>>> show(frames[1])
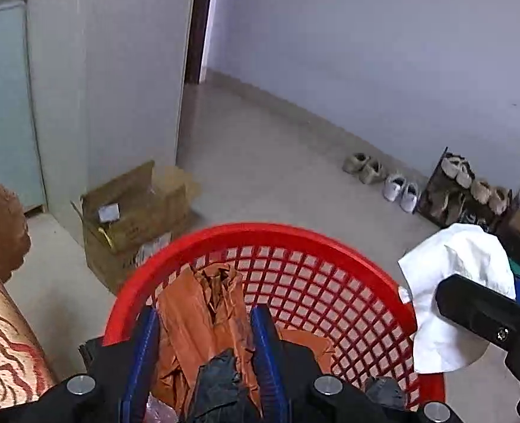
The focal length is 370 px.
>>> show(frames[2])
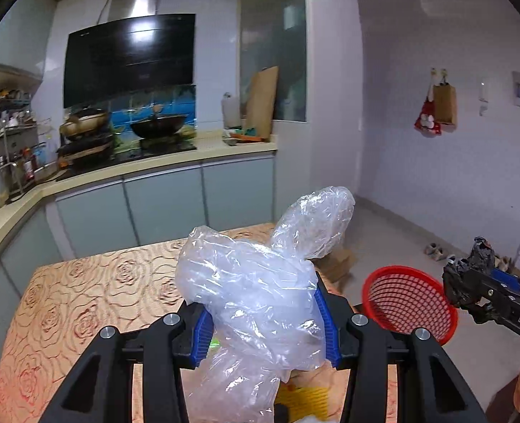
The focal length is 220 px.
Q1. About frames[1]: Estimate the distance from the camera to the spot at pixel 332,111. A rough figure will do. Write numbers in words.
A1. One thousand nine hundred eighteen millimetres

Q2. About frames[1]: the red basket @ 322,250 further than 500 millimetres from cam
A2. No

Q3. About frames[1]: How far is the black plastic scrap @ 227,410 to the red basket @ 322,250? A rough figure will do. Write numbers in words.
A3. One hundred eighty-nine millimetres

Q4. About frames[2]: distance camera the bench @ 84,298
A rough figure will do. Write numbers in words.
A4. Two hundred eighty-seven millimetres

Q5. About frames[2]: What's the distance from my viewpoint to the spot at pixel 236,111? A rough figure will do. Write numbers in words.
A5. One thousand three hundred seventy-four millimetres

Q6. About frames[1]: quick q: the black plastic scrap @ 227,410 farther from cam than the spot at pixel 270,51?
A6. No

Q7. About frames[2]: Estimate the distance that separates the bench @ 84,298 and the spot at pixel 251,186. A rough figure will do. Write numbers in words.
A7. Nine hundred eighteen millimetres

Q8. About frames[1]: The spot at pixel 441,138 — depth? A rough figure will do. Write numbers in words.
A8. One thousand six hundred nine millimetres

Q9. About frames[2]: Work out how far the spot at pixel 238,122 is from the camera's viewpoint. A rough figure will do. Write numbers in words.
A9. One thousand three hundred eighty-three millimetres

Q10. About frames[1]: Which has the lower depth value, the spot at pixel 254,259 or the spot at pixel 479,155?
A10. The spot at pixel 254,259

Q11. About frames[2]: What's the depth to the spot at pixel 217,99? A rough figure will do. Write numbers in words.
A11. One thousand three hundred sixty-eight millimetres

